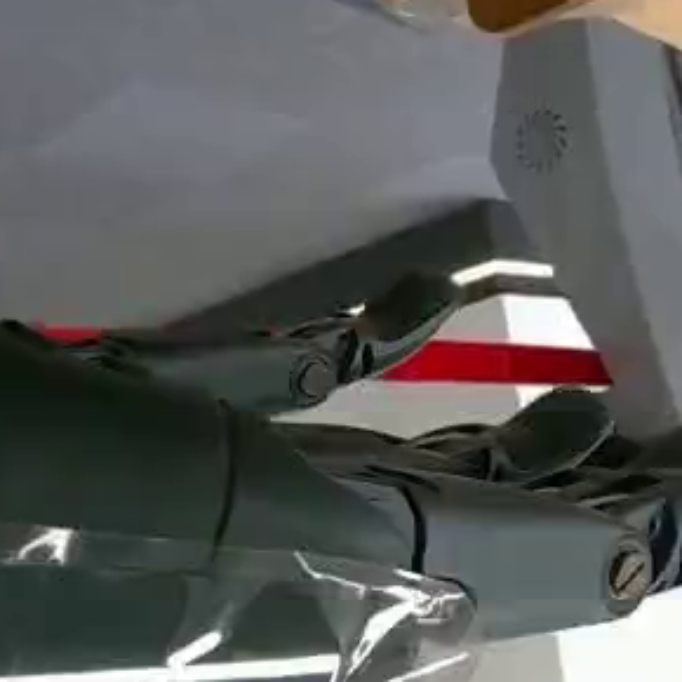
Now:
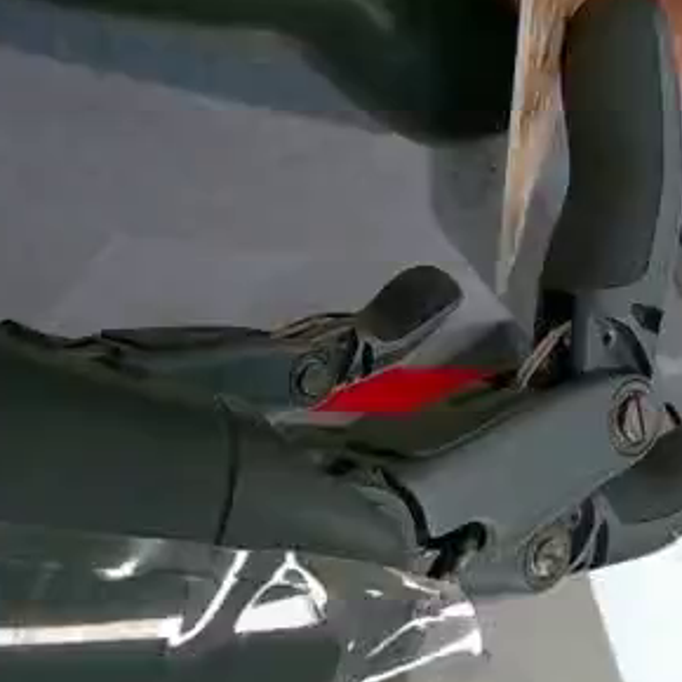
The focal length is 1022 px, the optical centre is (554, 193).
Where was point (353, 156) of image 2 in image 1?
[386, 44]
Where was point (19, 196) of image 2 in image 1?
[51, 35]
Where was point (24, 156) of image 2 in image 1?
[65, 1]
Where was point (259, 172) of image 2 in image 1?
[291, 46]
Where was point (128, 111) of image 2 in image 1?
out of view
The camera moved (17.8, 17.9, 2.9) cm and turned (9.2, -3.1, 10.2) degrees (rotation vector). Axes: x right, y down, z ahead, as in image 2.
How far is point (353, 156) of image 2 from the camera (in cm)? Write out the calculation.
Same point in image 1: (386, 44)
Lens distortion: small
Without the rotation = (386, 44) rotated by (-9.2, 3.1, -10.2) degrees = (434, 235)
Parallax in x = 434 - 353 = 81 px
Pixels from centre = 434 - 554 = -120 px
Depth = (focal length * move right - pixels from centre * move ahead) / parallax = (1022 * 17.8 - (-120) * 2.9) / 81 = (18191.6 - (-348)) / 81 = 18539.6 / 81 = 228.9 cm
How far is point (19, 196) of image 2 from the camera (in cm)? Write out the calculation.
Same point in image 1: (51, 35)
Lens distortion: small
Without the rotation = (51, 35) rotated by (-9.2, 3.1, -10.2) degrees = (115, 285)
Parallax in x = 115 - 19 = 96 px
Pixels from centre = 115 - 554 = -439 px
Depth = (focal length * move right - pixels from centre * move ahead) / parallax = (1022 * 17.8 - (-439) * 2.9) / 96 = (18191.6 - (-1273.1)) / 96 = 19464.7 / 96 = 202.8 cm
